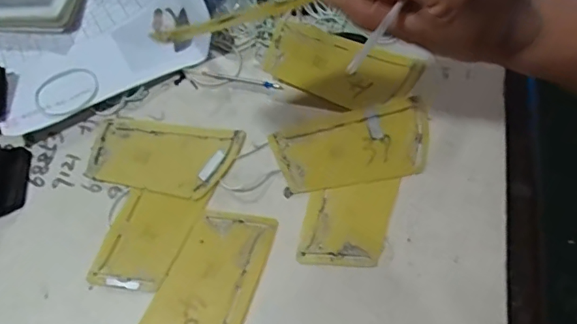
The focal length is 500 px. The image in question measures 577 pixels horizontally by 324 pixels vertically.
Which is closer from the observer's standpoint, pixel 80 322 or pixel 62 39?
pixel 80 322

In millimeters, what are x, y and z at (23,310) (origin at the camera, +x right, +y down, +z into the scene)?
(-180, 101, 342)

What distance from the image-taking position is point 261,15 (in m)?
0.444

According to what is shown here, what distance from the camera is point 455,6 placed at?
10.11 inches

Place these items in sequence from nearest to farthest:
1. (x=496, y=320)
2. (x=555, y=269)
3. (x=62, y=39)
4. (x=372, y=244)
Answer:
(x=496, y=320)
(x=372, y=244)
(x=62, y=39)
(x=555, y=269)

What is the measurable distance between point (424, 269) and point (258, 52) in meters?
0.229

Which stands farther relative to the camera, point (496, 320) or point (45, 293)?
point (45, 293)

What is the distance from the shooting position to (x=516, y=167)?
0.367 metres

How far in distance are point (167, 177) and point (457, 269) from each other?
0.219 meters

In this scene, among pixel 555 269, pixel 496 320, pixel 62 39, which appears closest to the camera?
pixel 496 320

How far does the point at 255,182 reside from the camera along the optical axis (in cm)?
37.5

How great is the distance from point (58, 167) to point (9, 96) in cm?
8.1

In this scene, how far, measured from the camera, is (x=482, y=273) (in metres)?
0.324

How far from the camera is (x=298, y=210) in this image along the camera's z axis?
0.360 meters

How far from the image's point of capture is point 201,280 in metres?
0.341

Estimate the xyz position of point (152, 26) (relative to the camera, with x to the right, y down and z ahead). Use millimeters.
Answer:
(-125, -125, 460)

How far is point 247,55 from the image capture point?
43.6 cm

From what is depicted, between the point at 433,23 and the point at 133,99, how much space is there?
0.262 metres

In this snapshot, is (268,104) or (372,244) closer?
(372,244)

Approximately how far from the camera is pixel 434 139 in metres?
0.375

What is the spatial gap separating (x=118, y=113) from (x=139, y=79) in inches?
1.41

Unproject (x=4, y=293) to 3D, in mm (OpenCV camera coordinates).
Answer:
(-197, 92, 349)

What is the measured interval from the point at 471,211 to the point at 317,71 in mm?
166
